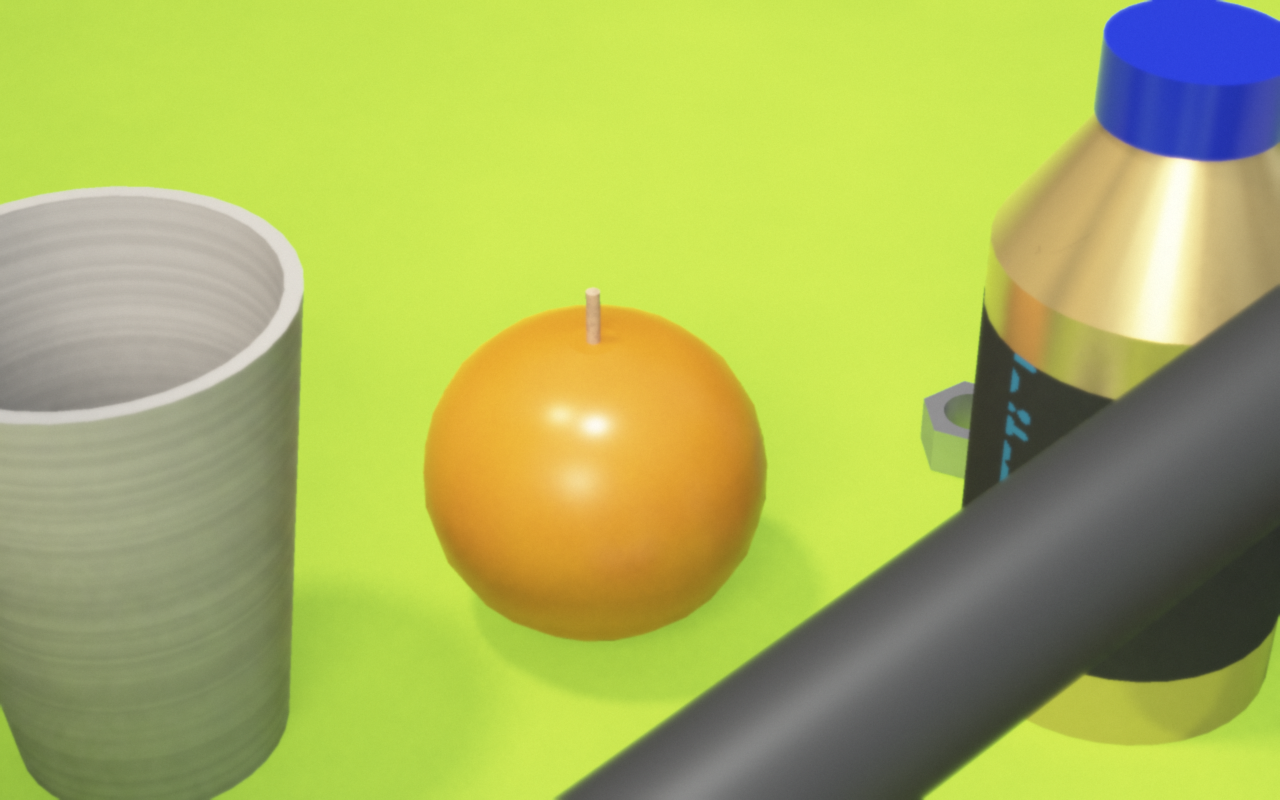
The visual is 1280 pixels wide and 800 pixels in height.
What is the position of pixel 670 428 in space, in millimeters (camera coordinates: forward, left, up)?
(386, -5, -5)

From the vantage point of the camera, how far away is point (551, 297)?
514mm

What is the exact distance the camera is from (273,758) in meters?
0.393

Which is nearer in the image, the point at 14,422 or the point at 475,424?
the point at 14,422

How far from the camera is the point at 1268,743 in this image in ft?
1.301

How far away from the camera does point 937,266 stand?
525mm

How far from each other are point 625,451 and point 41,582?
98 millimetres

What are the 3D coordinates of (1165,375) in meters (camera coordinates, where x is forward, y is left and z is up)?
(0.250, -0.058, 0.003)

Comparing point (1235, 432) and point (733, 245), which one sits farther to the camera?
point (733, 245)

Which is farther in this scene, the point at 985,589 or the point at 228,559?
the point at 228,559

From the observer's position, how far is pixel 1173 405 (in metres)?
0.245

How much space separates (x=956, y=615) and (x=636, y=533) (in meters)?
0.159

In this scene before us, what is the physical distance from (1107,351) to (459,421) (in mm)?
113

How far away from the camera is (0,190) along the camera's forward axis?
55.3cm

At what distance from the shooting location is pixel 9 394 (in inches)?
15.05

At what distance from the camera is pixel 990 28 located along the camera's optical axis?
626 mm

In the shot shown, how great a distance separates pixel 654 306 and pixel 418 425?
67 mm
